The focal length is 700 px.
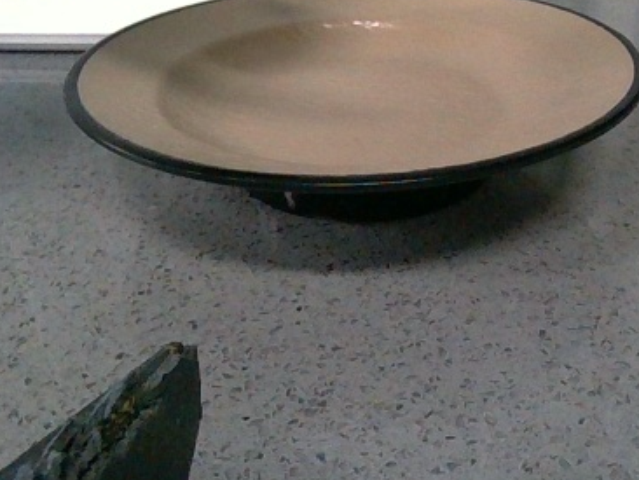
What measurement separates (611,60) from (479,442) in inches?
6.75

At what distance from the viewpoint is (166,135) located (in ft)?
0.813

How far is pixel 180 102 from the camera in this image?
29.7cm

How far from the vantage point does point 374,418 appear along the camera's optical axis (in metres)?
0.180

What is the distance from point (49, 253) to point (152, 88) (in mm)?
80

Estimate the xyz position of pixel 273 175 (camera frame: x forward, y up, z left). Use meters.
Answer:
(0.198, 0.018, 0.013)

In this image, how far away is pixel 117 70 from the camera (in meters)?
0.290

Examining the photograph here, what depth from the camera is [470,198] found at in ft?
0.890

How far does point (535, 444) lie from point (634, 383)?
37mm

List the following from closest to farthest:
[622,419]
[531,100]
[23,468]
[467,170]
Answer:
[23,468] < [622,419] < [467,170] < [531,100]

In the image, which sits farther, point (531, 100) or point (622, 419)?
point (531, 100)

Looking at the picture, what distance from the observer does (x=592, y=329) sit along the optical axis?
202mm

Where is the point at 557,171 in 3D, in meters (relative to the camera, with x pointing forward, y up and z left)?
(0.286, 0.029, -0.102)

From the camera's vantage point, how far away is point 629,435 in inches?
6.58

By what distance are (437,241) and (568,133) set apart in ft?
0.201

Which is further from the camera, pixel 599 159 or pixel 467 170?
pixel 599 159

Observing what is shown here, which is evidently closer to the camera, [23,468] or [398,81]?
[23,468]

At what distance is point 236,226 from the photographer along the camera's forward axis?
0.867 feet

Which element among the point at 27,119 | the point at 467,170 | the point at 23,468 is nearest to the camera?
the point at 23,468

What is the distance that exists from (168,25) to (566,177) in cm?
19.4

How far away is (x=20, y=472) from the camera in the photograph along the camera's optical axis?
7.7 cm

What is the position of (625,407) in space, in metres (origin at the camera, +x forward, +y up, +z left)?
(0.175, -0.044, -0.080)

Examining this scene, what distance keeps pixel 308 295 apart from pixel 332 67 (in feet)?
0.522
